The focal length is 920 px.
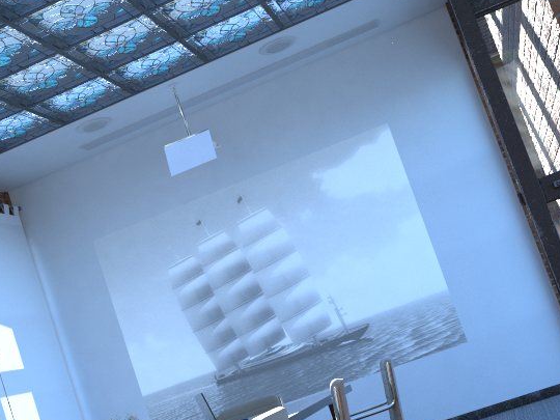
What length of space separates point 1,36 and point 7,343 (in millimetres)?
3504

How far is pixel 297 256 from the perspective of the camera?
31.4ft

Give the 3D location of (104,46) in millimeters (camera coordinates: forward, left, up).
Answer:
(7553, 1431, 1328)

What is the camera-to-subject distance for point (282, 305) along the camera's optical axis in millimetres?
9565

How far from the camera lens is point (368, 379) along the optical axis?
928cm

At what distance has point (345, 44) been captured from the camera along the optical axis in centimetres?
952

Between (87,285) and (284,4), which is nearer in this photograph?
(284,4)

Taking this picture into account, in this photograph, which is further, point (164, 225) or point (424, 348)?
point (164, 225)

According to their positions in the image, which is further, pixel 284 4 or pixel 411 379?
pixel 411 379

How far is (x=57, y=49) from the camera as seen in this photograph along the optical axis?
7282mm

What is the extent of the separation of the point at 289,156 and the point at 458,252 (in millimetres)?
2014

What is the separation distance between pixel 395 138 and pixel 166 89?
7.76 feet

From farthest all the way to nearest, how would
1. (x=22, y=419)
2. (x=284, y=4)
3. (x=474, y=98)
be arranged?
(x=474, y=98) > (x=22, y=419) > (x=284, y=4)

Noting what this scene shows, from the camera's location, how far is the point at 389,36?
957 cm

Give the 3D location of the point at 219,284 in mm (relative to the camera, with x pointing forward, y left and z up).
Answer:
(9743, 646, -796)

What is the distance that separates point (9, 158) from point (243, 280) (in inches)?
106

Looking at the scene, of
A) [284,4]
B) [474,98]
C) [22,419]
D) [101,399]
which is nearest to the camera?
[284,4]

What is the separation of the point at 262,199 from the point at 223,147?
72cm

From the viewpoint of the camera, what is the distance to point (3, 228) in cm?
985

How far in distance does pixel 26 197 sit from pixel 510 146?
29.3 feet

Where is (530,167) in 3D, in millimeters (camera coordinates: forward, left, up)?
(2097, -564, 94)

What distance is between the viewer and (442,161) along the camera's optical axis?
30.6 feet

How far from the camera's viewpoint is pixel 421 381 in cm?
915
